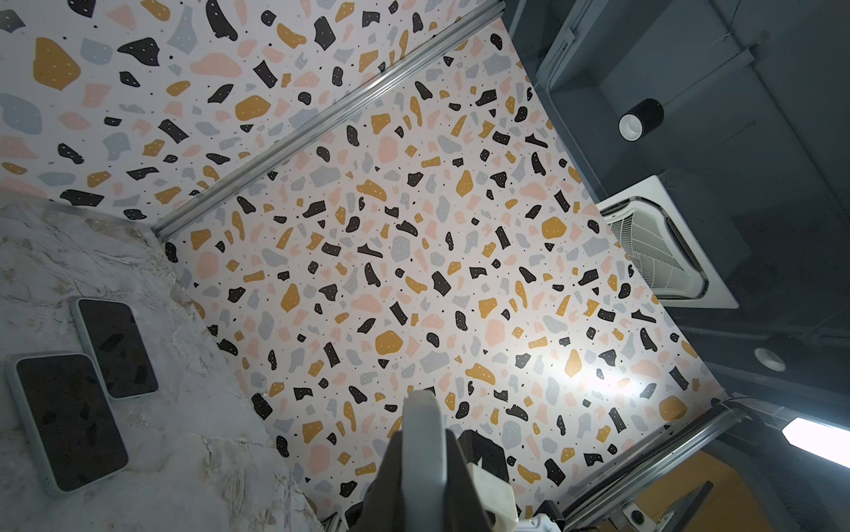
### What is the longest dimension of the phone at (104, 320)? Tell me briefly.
The physical length of the phone at (104, 320) comes to roughly 5.9 in.

